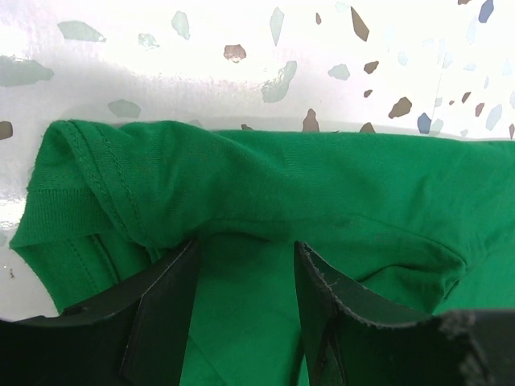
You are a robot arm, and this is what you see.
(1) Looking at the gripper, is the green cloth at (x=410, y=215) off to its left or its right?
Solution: right
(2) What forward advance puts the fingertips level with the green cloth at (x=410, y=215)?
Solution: roughly 4 centimeters
